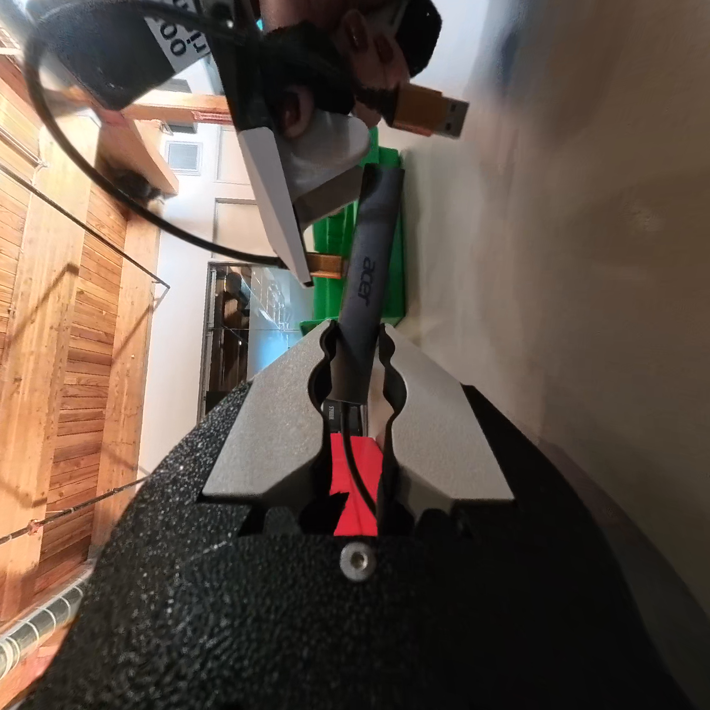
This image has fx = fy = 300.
Quick one: the spot at pixel <164, 160> or the spot at pixel <425, 602>, which is farther out from the camera?
Options: the spot at pixel <425, 602> | the spot at pixel <164, 160>
the spot at pixel <164, 160>
How far into the scene is the spot at pixel <466, 445>, counting from the camera?
Options: 0.133 m | 0.420 m | 0.236 m | 0.075 m
0.075 m
Find the distance between the spot at pixel <211, 91> and the camera.
Options: 4.073 m | 21.192 m | 12.230 m | 7.058 m
4.073 m
What's the depth of the spot at pixel <337, 546> in this frame?
Options: 0.052 m | 0.092 m
0.052 m
